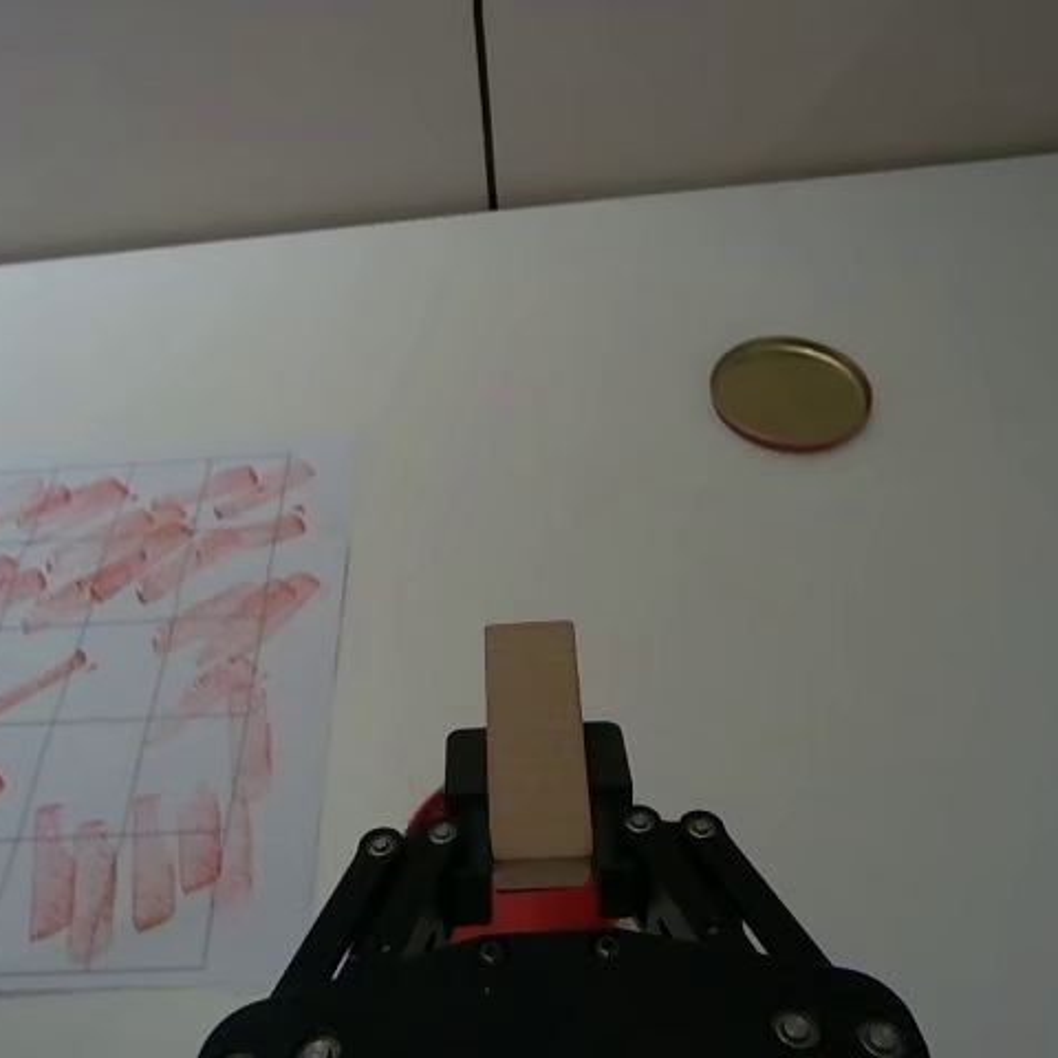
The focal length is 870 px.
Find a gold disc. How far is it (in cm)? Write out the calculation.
Position in the image: (792, 393)
Edge pixels: (710, 394), (871, 394)
Apparent size = 871 - 710 = 161 px
Actual size ≈ 6.7 cm
Depth = focal length · actual size / apparent size = 870 · 6.7 / 161 = 36.2 cm
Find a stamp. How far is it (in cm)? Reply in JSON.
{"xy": [532, 763], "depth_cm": 15.6}
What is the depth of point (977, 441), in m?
0.353
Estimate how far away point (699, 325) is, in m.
0.401
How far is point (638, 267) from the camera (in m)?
0.426
